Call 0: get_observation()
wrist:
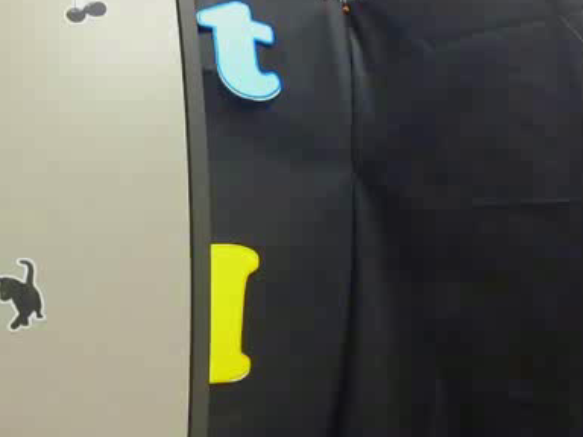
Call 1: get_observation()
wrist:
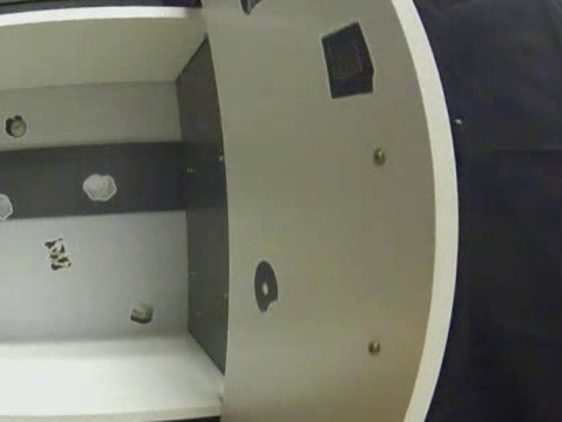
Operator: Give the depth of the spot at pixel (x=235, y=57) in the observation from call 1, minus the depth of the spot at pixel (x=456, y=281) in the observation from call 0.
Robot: -602 millimetres
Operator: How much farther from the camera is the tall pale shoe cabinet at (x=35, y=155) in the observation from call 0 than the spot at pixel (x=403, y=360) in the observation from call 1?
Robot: 141 millimetres
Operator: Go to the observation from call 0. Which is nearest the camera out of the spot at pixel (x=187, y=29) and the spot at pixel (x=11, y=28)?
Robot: the spot at pixel (x=11, y=28)
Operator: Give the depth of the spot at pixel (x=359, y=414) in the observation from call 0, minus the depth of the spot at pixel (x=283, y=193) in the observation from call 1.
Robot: 760 millimetres
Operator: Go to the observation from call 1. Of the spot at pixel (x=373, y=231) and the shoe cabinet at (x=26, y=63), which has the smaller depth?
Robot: the spot at pixel (x=373, y=231)
